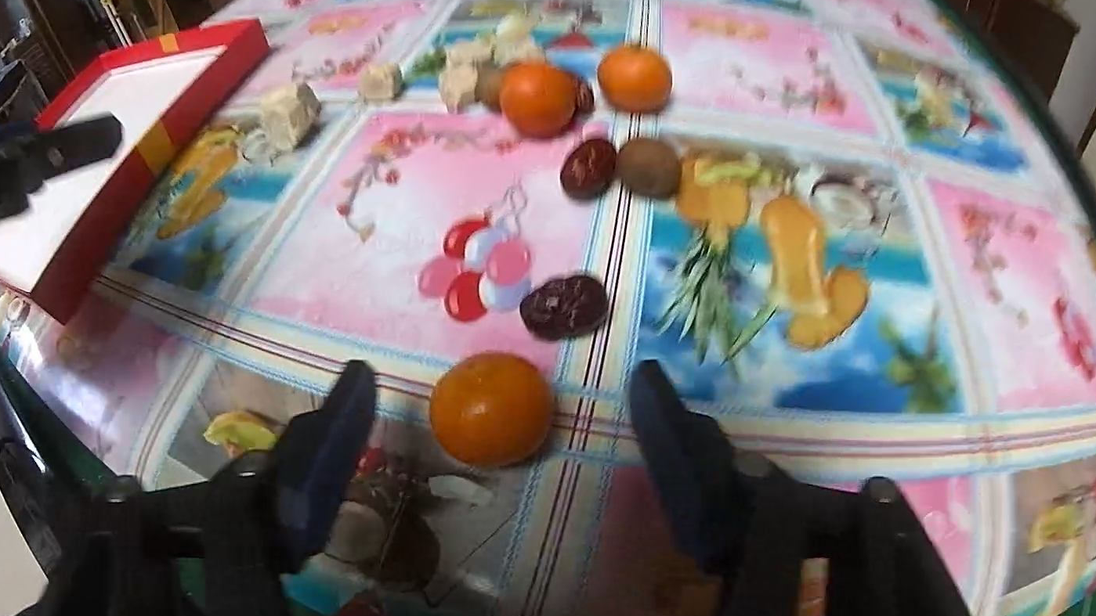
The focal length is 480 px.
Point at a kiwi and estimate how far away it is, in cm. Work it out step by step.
Position in the image: (649, 165)
Opposite edges: (646, 198), (652, 137)
Apparent size = √((652 - 646)² + (198 - 137)²) = 61 px
Actual size ≈ 2.3 cm
Distance = focal length × actual size / apparent size = 480 × 2.3 / 61 = 18.1 cm
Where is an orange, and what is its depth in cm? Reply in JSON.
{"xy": [491, 419], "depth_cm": 10.6}
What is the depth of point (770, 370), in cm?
12.9
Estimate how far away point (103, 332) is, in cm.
17.5
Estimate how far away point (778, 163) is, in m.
0.186
